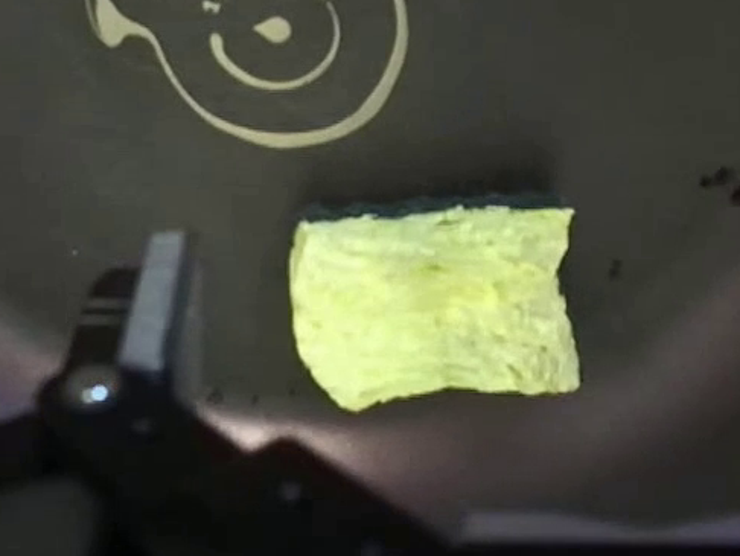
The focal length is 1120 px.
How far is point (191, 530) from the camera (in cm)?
9.3
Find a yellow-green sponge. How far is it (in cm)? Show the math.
Position in the image: (427, 300)
Opposite edges: (293, 318), (560, 294)
Size in pixels = sqrt((560 - 293)**2 + (318 - 294)**2) = 268 px
Actual size ~ 6.0 cm
Depth = focal length * actual size / size in pixels = 1120 * 6.0 / 268 = 25.1 cm
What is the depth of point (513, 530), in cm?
26.5
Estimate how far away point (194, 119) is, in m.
0.260
